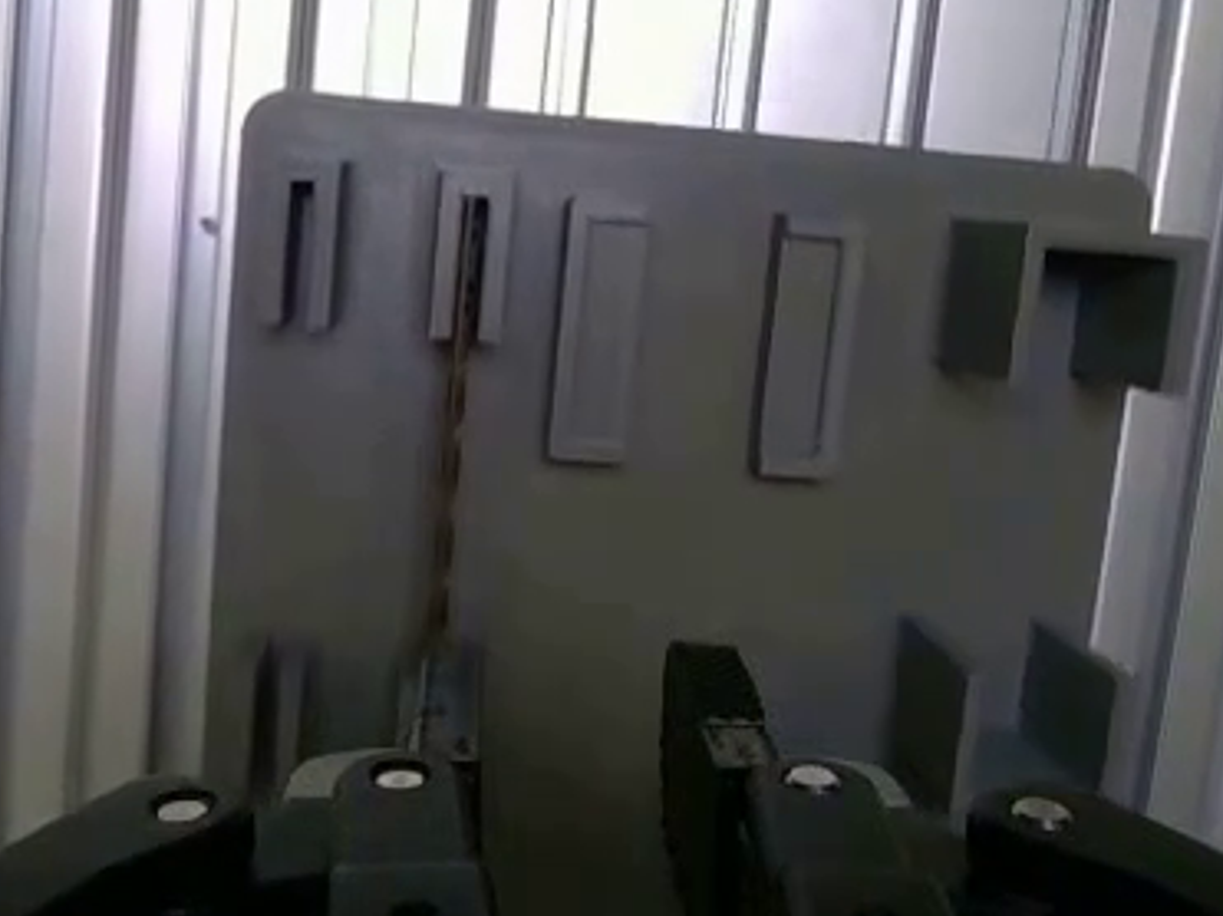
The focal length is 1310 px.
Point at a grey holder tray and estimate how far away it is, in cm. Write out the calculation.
Location: (799, 387)
Edges: (219, 537), (1090, 612)
Size in the image = sqrt((1090 - 219)^2 + (612 - 537)^2) = 874 px
Real size: about 20.5 cm
Depth = focal length * real size / size in the image = 1310 * 20.5 / 874 = 30.7 cm
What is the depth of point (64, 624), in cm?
30.3
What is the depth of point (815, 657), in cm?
30.4
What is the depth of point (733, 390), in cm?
29.5
